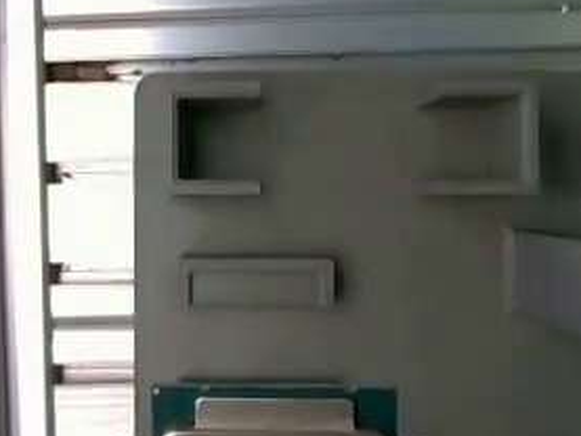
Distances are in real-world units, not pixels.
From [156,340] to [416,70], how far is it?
14.5cm

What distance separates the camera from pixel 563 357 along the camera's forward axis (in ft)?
1.085

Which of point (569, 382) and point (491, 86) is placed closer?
point (491, 86)

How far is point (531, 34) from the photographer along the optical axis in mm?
331

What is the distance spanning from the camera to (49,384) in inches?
12.75

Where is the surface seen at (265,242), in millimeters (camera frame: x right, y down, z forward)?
(-10, 9, 319)

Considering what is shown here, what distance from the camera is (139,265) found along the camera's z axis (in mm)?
317

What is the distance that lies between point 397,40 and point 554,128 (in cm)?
6.8

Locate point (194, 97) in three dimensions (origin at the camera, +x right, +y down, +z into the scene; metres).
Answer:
(-0.033, -0.041, 0.281)

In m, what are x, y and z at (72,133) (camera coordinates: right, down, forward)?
(-0.086, -0.033, 0.321)

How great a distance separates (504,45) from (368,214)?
8.6 cm

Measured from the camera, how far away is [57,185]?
32.1 cm

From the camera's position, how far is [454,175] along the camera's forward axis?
1.060 ft

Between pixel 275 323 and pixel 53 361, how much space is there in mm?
90

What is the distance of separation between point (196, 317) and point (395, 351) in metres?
0.077

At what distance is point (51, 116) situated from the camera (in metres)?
0.319

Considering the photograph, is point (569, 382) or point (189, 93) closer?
point (189, 93)

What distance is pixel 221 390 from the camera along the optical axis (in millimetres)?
158

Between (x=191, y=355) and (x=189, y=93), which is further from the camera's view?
(x=191, y=355)

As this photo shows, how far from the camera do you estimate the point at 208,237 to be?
318 mm

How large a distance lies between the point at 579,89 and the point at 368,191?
90mm
